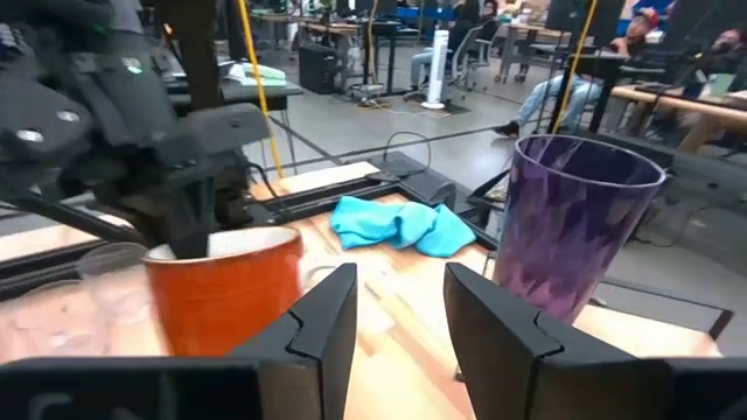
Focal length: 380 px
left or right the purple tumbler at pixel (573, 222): right
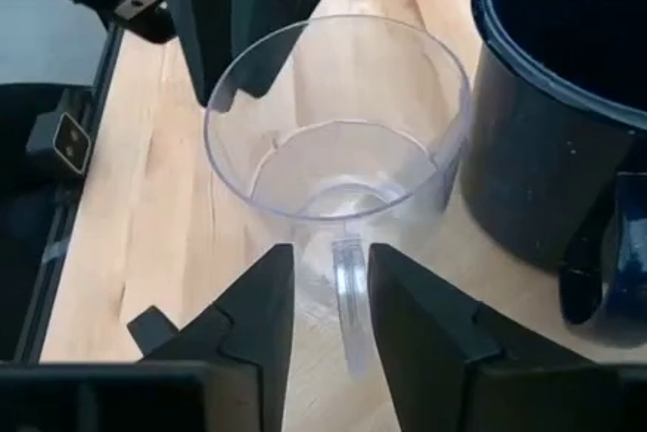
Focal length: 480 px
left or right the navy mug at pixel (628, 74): right
